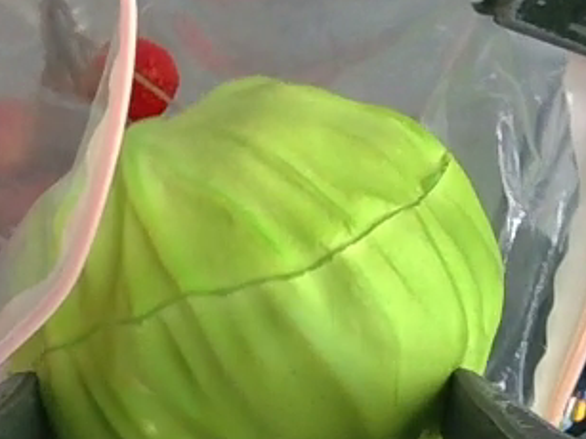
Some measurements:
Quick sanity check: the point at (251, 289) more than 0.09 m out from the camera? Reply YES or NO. YES
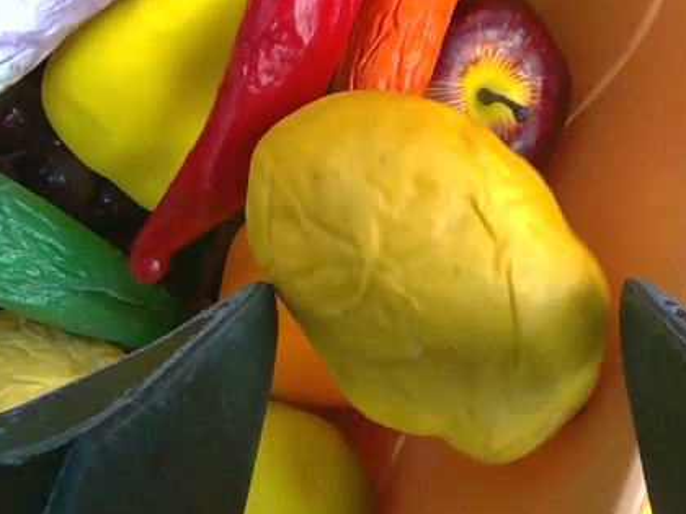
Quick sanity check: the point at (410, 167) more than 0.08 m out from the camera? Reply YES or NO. YES
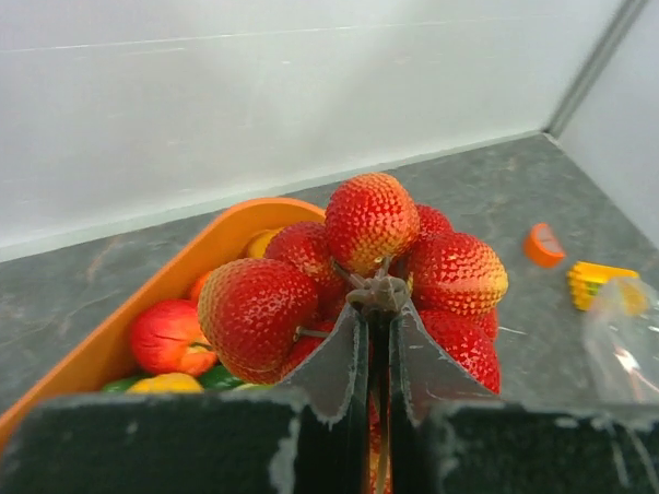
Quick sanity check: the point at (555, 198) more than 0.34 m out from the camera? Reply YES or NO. YES
